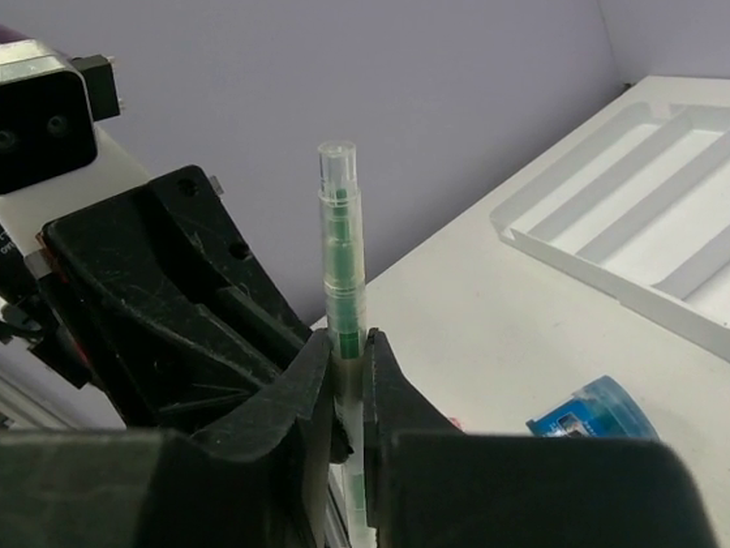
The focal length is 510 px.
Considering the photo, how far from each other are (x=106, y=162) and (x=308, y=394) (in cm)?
15.2

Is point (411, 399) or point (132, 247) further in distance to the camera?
point (132, 247)

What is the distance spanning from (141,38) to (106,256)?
528mm

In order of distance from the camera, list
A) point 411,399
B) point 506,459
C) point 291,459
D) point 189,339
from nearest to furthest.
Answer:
1. point 506,459
2. point 291,459
3. point 411,399
4. point 189,339

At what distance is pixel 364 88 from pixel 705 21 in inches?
17.65

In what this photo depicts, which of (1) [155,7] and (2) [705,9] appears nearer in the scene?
(1) [155,7]

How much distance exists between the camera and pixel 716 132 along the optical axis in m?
0.596

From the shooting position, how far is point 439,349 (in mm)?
575

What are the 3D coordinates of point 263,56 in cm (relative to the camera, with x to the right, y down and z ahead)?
(-12.8, -27.4, 64.7)

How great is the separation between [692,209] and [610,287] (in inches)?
5.28

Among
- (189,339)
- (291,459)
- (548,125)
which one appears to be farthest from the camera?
(548,125)

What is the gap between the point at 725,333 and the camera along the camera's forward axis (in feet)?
1.227

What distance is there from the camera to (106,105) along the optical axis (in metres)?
0.198

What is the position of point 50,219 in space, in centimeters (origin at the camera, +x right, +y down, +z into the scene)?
(-11.4, -2.0, 18.4)

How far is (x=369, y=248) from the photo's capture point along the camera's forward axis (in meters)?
0.791

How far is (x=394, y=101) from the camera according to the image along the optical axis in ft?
2.374

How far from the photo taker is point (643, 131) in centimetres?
67.6

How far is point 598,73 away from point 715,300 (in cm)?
52.5

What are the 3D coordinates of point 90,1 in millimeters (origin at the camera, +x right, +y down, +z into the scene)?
(-305, -302, 566)

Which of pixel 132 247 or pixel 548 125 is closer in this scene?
pixel 132 247

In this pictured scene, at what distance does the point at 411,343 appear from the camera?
60.7 centimetres

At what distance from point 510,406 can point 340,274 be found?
397mm

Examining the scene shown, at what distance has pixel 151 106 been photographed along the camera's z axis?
624 millimetres
